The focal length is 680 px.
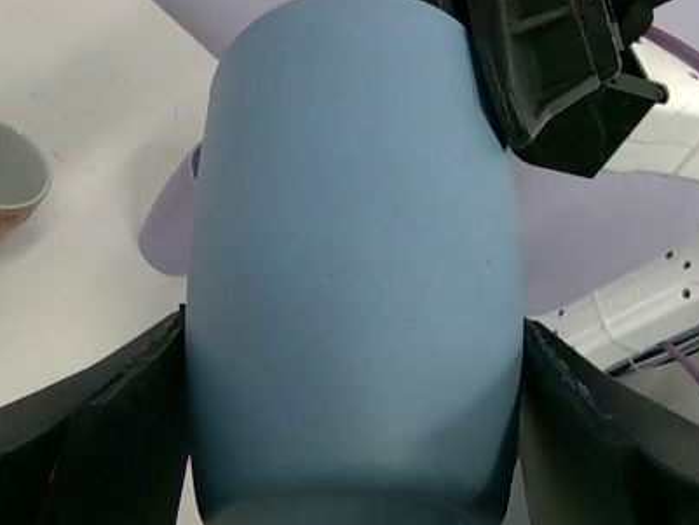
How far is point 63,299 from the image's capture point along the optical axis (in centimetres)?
50.1

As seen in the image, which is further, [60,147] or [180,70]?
[180,70]

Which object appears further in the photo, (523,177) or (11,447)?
(523,177)

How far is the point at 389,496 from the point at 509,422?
2.8 centimetres

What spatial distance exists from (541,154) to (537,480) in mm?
239

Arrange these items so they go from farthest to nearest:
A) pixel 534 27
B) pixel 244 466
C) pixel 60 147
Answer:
pixel 60 147 > pixel 534 27 > pixel 244 466

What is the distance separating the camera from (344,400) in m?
0.106

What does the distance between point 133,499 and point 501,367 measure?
6.4cm

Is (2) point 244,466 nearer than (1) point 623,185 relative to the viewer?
Yes

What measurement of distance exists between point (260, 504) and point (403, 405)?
28mm

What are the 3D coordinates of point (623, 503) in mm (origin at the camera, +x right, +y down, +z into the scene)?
(32, 28, 77)

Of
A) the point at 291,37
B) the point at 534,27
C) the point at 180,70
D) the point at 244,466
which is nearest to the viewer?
the point at 244,466

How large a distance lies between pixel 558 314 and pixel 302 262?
480mm

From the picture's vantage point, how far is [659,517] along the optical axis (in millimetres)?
67

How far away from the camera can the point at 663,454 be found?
7.6 cm

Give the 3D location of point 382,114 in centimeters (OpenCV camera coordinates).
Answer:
(0.6, -2.8, 12.7)

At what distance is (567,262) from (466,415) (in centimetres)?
80.4

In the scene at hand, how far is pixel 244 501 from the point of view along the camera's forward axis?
0.109 meters

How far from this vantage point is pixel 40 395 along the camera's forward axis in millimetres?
101

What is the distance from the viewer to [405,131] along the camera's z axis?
126mm

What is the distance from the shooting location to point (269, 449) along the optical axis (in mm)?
107

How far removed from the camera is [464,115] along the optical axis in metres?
0.136

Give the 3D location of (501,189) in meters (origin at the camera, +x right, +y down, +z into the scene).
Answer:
(0.031, -0.015, 0.137)
